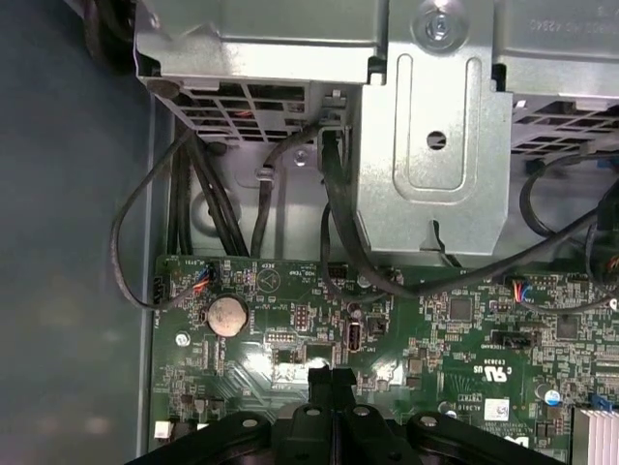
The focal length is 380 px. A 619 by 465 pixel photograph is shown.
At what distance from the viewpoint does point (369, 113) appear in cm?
12.1

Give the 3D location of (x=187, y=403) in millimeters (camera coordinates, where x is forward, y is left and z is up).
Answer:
(203, 65, -89)

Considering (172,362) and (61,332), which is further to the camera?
(172,362)

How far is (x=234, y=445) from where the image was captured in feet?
0.319

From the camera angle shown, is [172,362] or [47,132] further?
[172,362]

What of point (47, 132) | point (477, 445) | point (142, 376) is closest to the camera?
point (477, 445)

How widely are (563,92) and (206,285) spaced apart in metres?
0.162

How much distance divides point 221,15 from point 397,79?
5.9 cm

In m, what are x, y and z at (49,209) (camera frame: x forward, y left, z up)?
(0.123, 0.084, 0.009)

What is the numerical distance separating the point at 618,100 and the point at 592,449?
176 millimetres

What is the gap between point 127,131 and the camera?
171mm

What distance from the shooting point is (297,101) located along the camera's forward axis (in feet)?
0.471

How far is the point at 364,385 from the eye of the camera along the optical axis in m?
0.204

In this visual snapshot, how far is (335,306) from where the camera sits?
20.4 cm

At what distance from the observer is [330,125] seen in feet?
0.473

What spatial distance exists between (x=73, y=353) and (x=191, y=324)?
0.069 metres

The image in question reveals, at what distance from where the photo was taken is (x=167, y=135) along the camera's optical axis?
206mm

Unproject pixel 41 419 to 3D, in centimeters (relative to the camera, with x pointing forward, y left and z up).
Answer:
(12.3, 8.7, -5.9)

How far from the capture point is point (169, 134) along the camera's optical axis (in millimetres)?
207

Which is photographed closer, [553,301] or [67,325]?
[67,325]

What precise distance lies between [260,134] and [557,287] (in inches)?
6.98

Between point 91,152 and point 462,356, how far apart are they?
20.1cm

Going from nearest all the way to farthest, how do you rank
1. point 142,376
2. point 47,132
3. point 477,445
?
point 477,445
point 47,132
point 142,376
